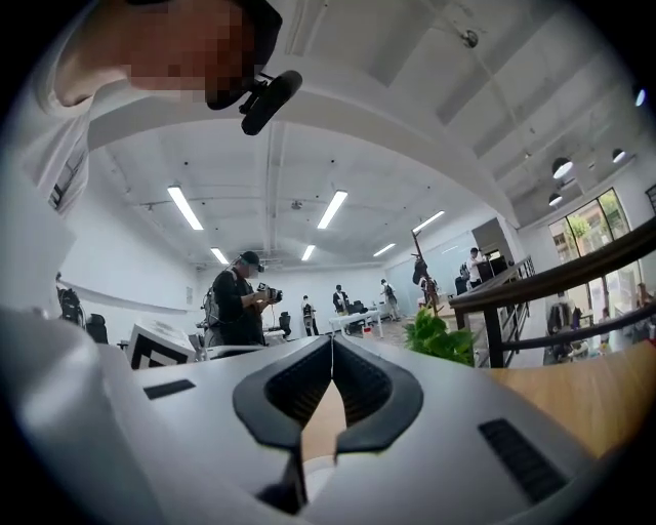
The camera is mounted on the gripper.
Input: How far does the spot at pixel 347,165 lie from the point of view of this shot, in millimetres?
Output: 2799 mm
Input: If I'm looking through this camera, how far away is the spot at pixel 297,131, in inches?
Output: 77 in
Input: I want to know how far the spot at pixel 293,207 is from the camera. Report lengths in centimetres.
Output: 259 cm
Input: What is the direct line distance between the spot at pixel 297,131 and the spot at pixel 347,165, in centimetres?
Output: 120 cm
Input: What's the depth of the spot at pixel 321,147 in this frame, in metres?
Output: 2.31 m
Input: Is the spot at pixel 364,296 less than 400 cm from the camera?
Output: no
